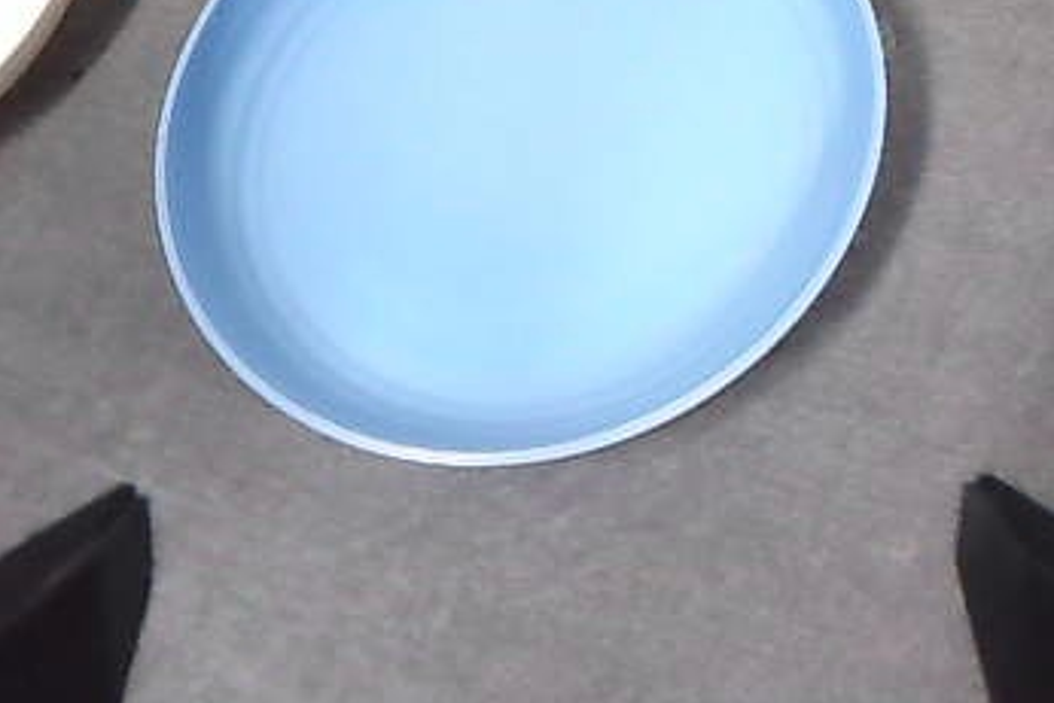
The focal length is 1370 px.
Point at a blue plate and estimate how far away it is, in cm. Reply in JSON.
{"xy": [519, 132], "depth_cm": 39.0}
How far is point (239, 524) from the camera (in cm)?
36.1
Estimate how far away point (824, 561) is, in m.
0.328
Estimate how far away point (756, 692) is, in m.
0.318
